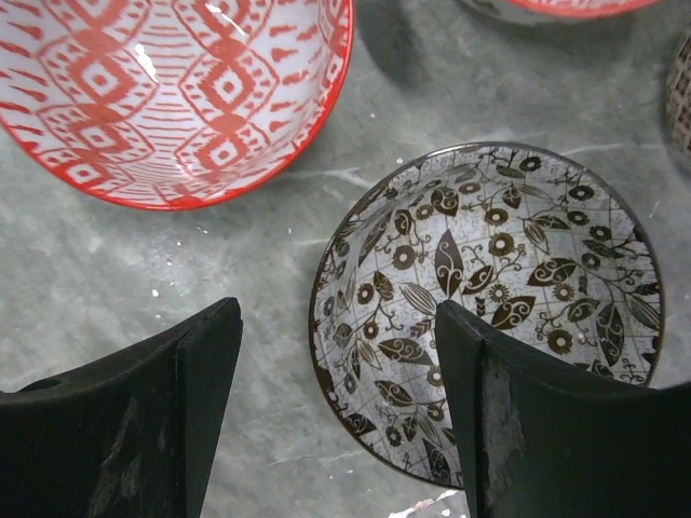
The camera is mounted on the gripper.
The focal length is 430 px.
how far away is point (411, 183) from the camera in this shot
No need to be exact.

Looks like 6 inches.

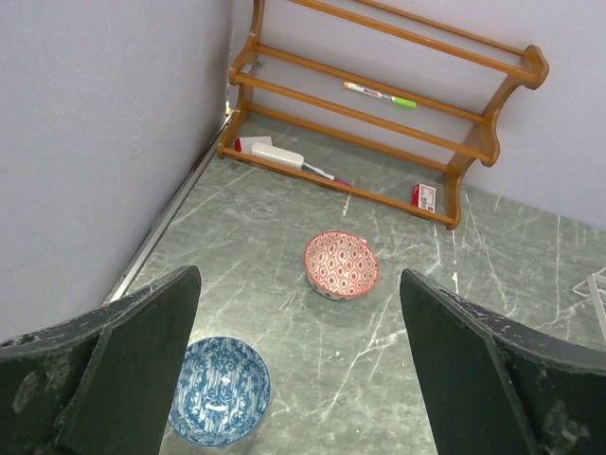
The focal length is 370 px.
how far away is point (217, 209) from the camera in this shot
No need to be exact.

Looks like 26 inches.

